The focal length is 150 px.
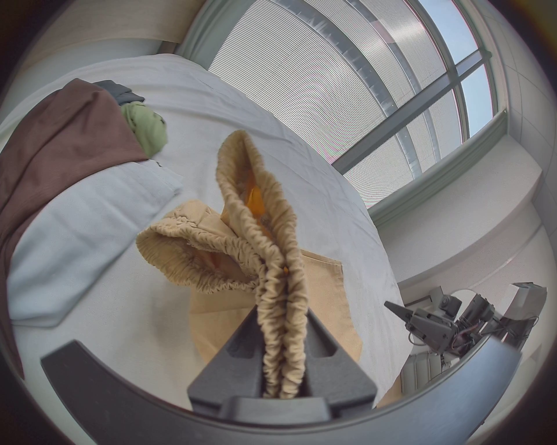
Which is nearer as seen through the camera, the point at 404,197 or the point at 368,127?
the point at 368,127

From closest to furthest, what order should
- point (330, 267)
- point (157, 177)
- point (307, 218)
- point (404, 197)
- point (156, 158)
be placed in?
point (157, 177) → point (156, 158) → point (330, 267) → point (307, 218) → point (404, 197)

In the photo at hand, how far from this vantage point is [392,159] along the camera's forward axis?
3.834 feet

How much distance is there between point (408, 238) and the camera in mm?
1459

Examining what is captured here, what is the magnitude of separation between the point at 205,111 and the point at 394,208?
194.7cm

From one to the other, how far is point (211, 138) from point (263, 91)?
90.0cm

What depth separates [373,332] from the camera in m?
0.344

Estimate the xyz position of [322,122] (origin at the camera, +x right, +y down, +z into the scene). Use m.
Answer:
(0.350, -0.809, 1.038)

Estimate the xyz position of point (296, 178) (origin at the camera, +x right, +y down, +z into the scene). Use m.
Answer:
(0.060, -0.155, 0.503)

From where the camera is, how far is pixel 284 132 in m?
0.771

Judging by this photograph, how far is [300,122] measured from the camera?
1043 millimetres

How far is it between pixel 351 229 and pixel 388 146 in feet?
3.574

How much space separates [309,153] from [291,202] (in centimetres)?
64.7

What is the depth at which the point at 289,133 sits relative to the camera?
82.6 cm

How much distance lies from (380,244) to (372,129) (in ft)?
3.281

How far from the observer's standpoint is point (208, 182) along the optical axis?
0.249 m

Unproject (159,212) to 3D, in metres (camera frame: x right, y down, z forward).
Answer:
(-0.160, -0.015, 0.168)

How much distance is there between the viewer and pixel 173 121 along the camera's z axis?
0.255 m

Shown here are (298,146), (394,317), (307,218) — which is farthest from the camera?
(298,146)

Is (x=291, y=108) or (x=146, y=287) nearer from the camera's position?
(x=146, y=287)

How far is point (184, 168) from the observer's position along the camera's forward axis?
9.00 inches

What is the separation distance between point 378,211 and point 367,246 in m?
1.119

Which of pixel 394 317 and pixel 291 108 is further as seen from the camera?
pixel 291 108
